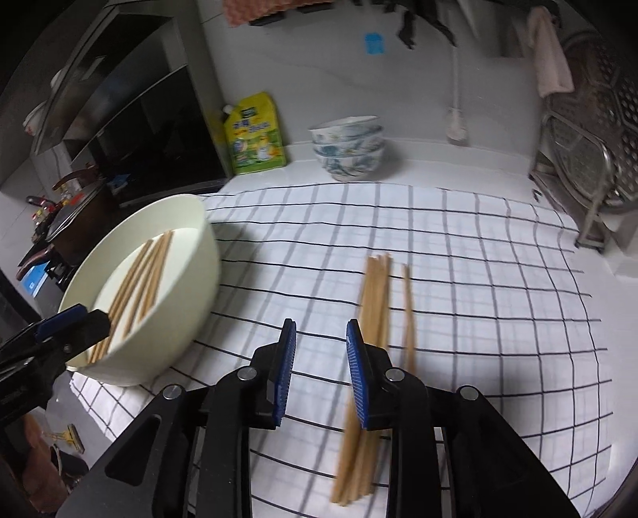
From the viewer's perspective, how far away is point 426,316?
0.687 ft

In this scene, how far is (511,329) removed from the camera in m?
0.177

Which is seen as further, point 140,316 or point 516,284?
point 140,316

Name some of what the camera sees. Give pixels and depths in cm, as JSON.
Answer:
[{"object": "checked cloth", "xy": [479, 279], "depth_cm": 22.3}]

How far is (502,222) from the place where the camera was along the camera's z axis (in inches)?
10.09

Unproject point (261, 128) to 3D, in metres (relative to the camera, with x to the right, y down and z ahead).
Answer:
(-0.125, -0.303, 0.445)

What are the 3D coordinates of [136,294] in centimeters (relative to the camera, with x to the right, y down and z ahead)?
(-25.2, 3.0, 26.6)

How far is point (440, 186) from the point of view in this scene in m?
0.351

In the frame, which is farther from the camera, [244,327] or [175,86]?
[175,86]

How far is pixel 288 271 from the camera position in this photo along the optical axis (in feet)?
0.905

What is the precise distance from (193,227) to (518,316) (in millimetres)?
434

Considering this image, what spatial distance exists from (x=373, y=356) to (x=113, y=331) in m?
0.318

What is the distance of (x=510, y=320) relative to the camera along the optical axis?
0.183 meters

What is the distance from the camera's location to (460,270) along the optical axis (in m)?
0.235

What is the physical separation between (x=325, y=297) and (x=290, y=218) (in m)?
0.149

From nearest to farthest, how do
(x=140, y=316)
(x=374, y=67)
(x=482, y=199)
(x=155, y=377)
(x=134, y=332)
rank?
(x=134, y=332) < (x=155, y=377) < (x=140, y=316) < (x=482, y=199) < (x=374, y=67)

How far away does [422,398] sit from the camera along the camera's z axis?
0.207 ft

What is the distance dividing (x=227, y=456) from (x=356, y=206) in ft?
1.064
